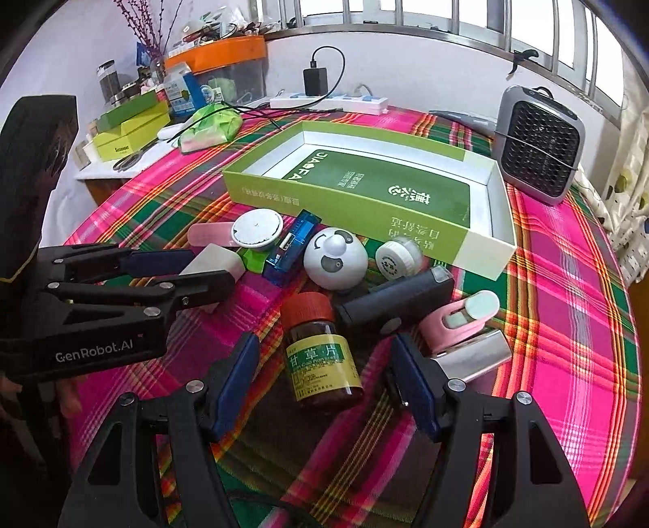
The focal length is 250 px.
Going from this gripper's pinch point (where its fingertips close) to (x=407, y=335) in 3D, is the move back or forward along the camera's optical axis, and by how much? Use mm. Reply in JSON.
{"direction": "back", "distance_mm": 24}

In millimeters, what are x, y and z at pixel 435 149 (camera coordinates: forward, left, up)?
(229, -123, 134)

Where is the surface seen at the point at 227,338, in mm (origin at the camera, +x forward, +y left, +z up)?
(137, 57, -39)

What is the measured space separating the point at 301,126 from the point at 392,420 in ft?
1.038

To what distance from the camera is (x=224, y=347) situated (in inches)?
5.26

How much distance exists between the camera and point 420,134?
334 mm

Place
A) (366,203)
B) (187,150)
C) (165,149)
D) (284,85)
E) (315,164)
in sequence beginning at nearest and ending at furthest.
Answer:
(366,203) < (315,164) < (187,150) < (165,149) < (284,85)

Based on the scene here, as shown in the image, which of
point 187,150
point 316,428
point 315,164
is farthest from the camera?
point 187,150

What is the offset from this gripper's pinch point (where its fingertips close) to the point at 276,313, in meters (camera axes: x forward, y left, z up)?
(0.017, 0.029, 0.012)

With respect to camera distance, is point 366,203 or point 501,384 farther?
point 366,203

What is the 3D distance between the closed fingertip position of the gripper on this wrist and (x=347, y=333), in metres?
0.021

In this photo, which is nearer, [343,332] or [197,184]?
[343,332]

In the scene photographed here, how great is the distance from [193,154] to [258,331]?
34.3 centimetres

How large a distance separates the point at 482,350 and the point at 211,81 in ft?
2.526

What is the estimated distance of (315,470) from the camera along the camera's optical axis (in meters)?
0.090

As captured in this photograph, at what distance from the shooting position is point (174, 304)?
9.9 cm

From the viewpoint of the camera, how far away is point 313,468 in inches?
3.56

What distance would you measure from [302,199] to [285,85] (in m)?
0.663

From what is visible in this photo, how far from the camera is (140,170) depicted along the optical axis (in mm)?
347

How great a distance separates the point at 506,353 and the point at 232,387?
140 mm

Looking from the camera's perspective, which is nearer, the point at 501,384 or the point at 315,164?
the point at 501,384

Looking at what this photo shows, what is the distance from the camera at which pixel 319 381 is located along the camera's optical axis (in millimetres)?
90

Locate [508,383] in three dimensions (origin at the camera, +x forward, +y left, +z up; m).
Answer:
(0.104, -0.108, -0.064)

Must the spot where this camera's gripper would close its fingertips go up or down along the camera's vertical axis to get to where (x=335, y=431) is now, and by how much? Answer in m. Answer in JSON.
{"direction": "down", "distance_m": 0.039}

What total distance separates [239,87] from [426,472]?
0.789 meters

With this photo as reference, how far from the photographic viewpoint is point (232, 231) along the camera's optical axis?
15.0 centimetres

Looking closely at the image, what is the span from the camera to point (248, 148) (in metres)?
0.315
